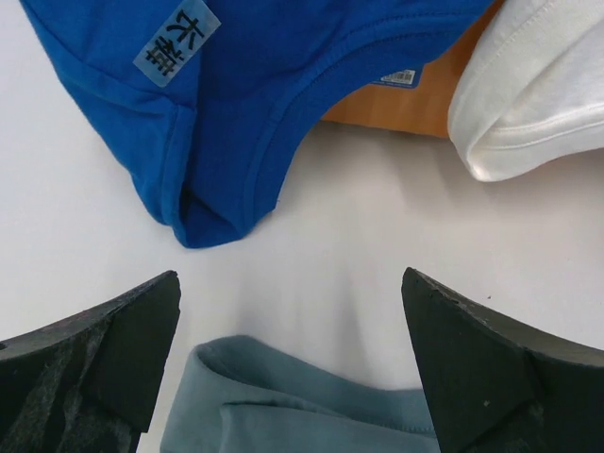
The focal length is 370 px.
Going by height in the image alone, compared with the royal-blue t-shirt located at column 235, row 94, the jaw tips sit lower.
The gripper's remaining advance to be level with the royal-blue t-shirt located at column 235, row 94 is 8.1cm.
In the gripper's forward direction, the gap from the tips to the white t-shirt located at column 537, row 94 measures 7.4cm.
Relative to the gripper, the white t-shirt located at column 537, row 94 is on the right.
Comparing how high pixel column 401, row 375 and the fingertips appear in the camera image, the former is lower.
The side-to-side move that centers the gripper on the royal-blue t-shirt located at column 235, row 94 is 2.7cm left.
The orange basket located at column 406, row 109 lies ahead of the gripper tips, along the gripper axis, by 13.2cm.
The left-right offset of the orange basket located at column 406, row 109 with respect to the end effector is 7.1cm right.
